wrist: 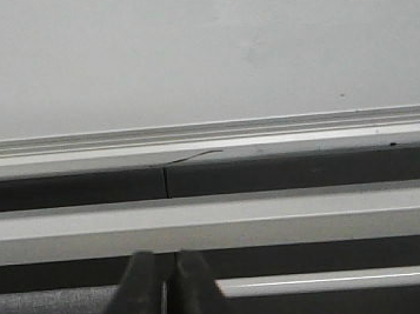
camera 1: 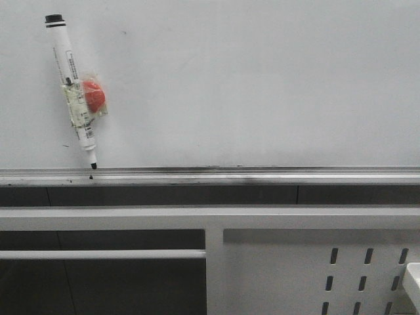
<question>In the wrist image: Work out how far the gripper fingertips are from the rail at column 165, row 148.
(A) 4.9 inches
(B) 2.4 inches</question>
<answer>A</answer>
